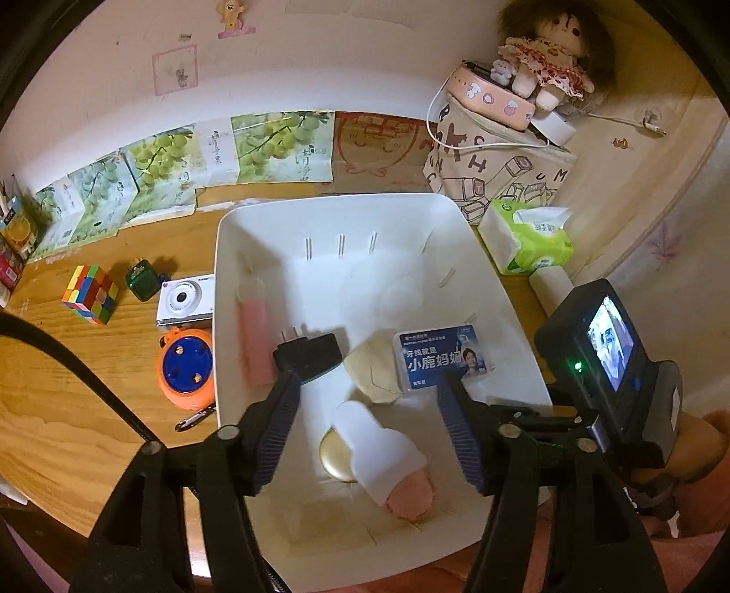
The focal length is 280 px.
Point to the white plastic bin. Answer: (256, 219)
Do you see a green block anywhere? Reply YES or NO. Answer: YES
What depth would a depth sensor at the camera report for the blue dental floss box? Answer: around 24.9 centimetres
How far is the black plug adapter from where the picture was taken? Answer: around 24.5 centimetres
